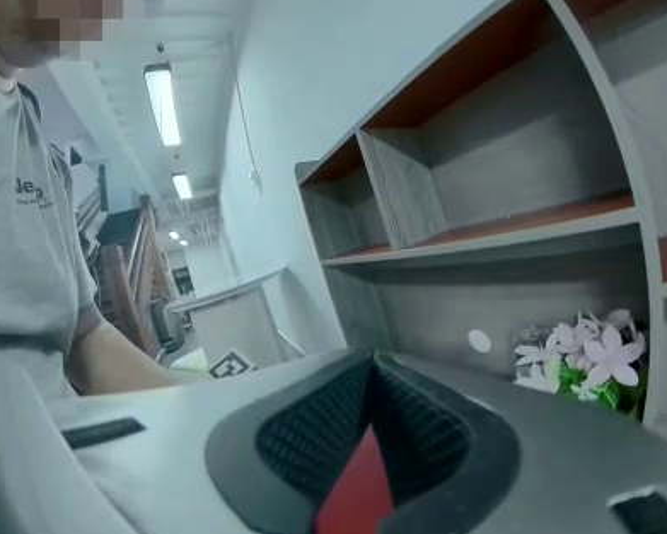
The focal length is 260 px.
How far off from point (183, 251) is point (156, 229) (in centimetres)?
96.8

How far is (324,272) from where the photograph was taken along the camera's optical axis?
65.7cm

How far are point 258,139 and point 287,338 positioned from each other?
153.0cm

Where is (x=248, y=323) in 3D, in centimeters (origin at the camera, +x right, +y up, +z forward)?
(-32.3, -21.7, 98.6)

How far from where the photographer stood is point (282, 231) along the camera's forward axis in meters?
1.361

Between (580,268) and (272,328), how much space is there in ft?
3.452

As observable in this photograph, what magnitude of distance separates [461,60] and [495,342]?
45.0cm

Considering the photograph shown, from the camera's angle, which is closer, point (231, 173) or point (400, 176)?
point (400, 176)

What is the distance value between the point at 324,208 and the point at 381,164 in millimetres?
305

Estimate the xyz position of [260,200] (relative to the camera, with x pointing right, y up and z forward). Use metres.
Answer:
(-0.479, 0.414, 1.612)

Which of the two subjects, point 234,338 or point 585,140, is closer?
point 585,140

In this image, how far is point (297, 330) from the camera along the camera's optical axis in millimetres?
1743

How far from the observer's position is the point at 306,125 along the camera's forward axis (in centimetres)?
79.3

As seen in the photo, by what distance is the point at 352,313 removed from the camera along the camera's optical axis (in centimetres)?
67.9

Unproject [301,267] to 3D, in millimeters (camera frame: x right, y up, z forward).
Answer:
(-157, -2, 1259)

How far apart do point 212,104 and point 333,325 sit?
2.485 metres

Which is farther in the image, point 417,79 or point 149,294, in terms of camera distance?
point 149,294

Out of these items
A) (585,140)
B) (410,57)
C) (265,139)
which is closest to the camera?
(585,140)

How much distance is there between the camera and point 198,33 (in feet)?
4.304

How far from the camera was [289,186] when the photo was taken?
109.9cm

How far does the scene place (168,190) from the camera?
385.5 centimetres

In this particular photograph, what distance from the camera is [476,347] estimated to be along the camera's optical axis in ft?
1.488

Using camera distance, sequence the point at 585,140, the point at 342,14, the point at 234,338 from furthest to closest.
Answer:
the point at 234,338, the point at 342,14, the point at 585,140
